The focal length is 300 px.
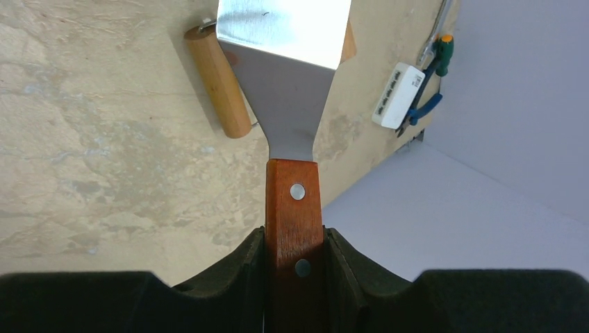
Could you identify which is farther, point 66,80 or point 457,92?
point 457,92

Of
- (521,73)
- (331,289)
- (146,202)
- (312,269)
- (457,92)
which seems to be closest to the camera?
(331,289)

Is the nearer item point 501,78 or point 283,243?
point 283,243

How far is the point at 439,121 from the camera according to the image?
0.68 m

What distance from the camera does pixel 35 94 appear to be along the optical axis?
206 millimetres

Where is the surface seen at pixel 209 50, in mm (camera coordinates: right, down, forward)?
(-73, -97, 241)

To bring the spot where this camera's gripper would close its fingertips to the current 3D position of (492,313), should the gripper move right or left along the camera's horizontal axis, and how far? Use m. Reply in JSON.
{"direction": "right", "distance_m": 0.022}

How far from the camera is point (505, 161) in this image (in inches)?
23.54

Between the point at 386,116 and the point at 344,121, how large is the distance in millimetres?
84

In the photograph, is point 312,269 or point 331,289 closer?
point 331,289

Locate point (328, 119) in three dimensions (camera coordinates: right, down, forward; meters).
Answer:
(0.040, -0.074, 0.435)

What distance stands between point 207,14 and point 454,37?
0.49m

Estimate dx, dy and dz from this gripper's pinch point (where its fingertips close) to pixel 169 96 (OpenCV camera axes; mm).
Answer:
(-114, -93, 120)

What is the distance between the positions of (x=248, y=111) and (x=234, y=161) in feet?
0.22

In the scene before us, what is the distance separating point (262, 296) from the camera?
91 millimetres

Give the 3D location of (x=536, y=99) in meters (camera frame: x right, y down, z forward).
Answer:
(0.395, -0.119, 0.498)

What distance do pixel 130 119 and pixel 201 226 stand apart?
16.8 centimetres

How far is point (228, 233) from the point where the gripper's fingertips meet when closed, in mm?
296

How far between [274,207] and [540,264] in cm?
57.7

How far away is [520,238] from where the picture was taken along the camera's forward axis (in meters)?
0.53

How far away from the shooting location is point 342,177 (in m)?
0.55

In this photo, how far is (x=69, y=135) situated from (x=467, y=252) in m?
0.58

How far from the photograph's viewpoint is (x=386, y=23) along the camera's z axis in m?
0.41

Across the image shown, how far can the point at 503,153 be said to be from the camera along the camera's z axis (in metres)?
0.59

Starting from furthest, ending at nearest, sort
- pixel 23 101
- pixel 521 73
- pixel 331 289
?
pixel 521 73, pixel 23 101, pixel 331 289

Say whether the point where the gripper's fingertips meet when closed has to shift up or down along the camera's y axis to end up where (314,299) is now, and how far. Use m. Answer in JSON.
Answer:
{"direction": "down", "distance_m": 0.019}

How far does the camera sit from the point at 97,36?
0.695ft
